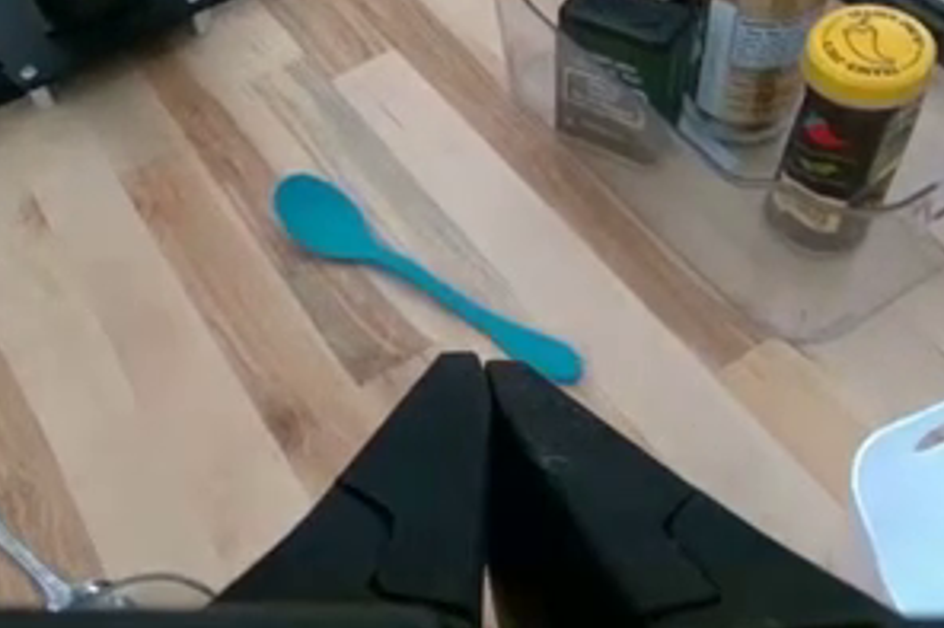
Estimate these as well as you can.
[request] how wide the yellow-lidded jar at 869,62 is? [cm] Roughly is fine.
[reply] Around 4 centimetres, I'd say.
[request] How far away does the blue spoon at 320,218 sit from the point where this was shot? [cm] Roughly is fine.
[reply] That's 52 centimetres.
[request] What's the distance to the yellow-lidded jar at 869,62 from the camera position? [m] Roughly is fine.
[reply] The yellow-lidded jar at 869,62 sits about 0.41 metres away.
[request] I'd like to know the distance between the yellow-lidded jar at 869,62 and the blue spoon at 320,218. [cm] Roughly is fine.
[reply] They're about 26 centimetres apart.
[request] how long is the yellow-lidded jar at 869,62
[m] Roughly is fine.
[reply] I'd put the yellow-lidded jar at 869,62 at 0.11 metres.
